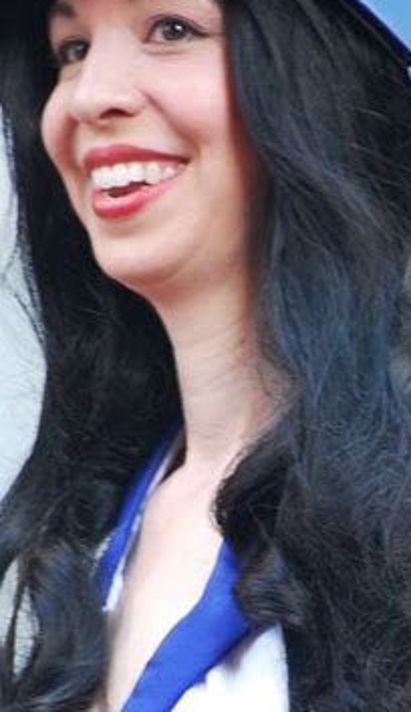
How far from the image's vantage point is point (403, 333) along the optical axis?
15.5 feet

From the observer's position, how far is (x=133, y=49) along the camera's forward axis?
4.87 meters

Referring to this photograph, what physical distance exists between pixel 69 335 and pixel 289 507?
1.07m

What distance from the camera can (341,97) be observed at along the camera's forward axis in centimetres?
480

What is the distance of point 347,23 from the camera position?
481 cm

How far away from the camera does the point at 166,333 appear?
5.59 m

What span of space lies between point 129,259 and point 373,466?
48cm

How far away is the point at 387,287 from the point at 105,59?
0.36 m

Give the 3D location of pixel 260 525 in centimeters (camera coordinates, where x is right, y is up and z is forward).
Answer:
(5, -15, 464)

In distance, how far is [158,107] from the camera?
4828 millimetres

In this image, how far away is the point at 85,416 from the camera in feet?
18.1

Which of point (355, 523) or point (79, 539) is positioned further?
point (79, 539)

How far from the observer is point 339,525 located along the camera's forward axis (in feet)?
14.6

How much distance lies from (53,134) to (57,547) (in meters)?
0.48

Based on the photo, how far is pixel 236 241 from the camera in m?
4.90

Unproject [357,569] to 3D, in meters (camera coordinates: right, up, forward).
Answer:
(0.13, -0.18, 4.40)

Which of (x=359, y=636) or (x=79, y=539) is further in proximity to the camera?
(x=79, y=539)

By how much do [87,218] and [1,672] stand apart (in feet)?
1.50

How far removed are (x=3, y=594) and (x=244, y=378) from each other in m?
0.78

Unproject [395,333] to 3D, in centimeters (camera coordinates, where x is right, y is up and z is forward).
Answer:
(17, 2, 473)

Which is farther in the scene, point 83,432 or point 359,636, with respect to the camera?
point 83,432
